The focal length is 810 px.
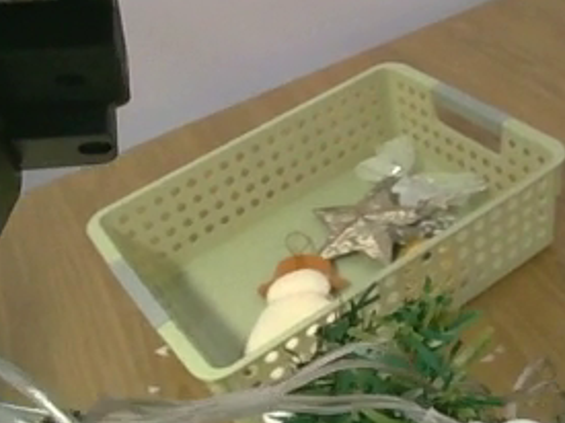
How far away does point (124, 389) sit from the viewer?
0.581 m

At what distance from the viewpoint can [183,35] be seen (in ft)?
2.788

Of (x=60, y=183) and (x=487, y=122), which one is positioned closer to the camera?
(x=487, y=122)

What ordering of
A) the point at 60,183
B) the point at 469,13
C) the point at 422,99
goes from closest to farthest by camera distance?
the point at 422,99 → the point at 60,183 → the point at 469,13

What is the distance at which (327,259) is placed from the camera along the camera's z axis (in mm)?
617

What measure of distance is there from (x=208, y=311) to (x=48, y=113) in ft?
1.441

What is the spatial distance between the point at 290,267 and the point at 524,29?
0.421 metres

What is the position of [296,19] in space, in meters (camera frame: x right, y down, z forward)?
(0.017, -0.215, 0.891)

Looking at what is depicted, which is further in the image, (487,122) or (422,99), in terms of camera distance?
(422,99)

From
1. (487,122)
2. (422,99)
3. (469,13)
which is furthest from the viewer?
(469,13)

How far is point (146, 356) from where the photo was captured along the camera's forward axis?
23.65 inches

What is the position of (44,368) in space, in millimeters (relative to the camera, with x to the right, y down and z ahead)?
(-177, 116, 614)

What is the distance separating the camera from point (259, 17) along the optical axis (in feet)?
2.860

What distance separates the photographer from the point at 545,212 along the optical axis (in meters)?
0.561

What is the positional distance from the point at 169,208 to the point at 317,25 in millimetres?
364

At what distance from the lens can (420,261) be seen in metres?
0.505

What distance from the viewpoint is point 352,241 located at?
624 millimetres

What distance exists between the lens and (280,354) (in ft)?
1.566

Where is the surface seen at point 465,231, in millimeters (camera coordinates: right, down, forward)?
(118, 12, 515)

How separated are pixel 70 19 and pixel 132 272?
0.393 metres

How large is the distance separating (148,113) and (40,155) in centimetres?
70.2

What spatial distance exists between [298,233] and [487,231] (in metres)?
0.178

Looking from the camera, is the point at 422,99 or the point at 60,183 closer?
the point at 422,99
